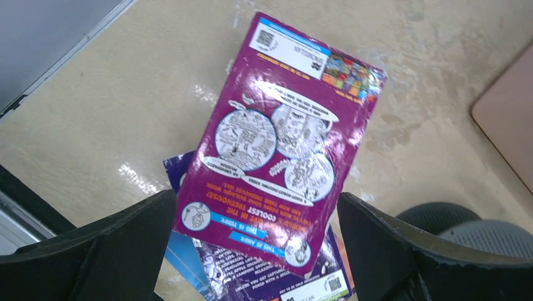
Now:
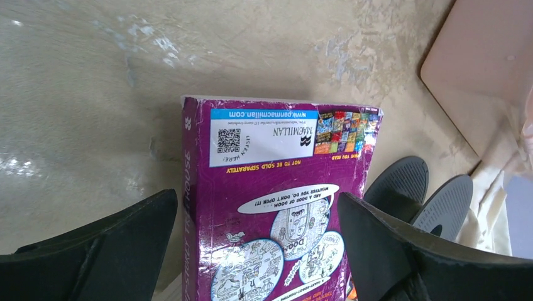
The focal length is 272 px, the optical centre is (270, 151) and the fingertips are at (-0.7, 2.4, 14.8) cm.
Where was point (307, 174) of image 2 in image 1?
[312, 90]
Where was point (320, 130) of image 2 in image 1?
[329, 65]
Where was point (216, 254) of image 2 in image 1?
[231, 102]
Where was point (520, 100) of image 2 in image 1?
out of view
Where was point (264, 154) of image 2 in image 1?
[284, 58]
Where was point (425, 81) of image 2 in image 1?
[482, 125]
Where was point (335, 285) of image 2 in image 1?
[316, 218]
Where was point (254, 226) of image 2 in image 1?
[261, 101]
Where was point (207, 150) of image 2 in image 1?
[251, 36]
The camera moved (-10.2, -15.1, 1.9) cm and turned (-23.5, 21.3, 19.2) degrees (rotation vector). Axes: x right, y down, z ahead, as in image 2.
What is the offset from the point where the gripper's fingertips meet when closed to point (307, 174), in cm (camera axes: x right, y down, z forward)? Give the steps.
Same point in image 1: (312, 90)
Lens distortion: small
With the camera's turn undone = (312, 90) rotated by (23.5, -21.3, -19.2) degrees = (157, -46)
Shift in y = -46 - 174 = -220 px
Pixels from centre = -46 - 151 = -197 px
Depth = (focal length * move down - pixels from centre * move ahead) / shift = (272 * (-15.1) - (-197) * 1.9) / (-220) = (-4107.2 - (-374.3)) / (-220) = -3732.9 / (-220) = 17.0 cm
Right of the camera = (x - centre x) * depth / focal length = (307 - 270) * 17.0 / 272 = 2.3 cm
Down from the camera = (y - centre y) * depth / focal length = (174 - 151) * 17.0 / 272 = 1.4 cm
Offset = (right, down, depth) - fingertips = (2.3, 1.4, 17.0) - (-0.7, 2.4, 14.8) = (3.0, -1.0, 2.2) cm
If I closed now, would that point be between the fingertips? no
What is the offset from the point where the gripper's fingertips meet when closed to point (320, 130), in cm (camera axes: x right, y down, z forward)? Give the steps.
Same point in image 1: (329, 65)
Lens distortion: small
With the camera's turn undone = (329, 65) rotated by (23.5, -21.3, -19.2) degrees = (165, -88)
Shift in y = -88 - 130 = -218 px
Pixels from centre = -88 - 151 = -239 px
Depth = (focal length * move down - pixels from centre * move ahead) / shift = (272 * (-15.1) - (-239) * 1.9) / (-218) = (-4107.2 - (-454.1)) / (-218) = -3653.1 / (-218) = 16.8 cm
Right of the camera = (x - centre x) * depth / focal length = (320 - 270) * 16.8 / 272 = 3.1 cm
Down from the camera = (y - centre y) * depth / focal length = (130 - 151) * 16.8 / 272 = -1.3 cm
Offset = (right, down, depth) - fingertips = (3.1, -1.3, 16.8) - (-0.7, 2.4, 14.8) = (3.8, -3.7, 2.0) cm
If I closed now, would that point be between the fingertips? no
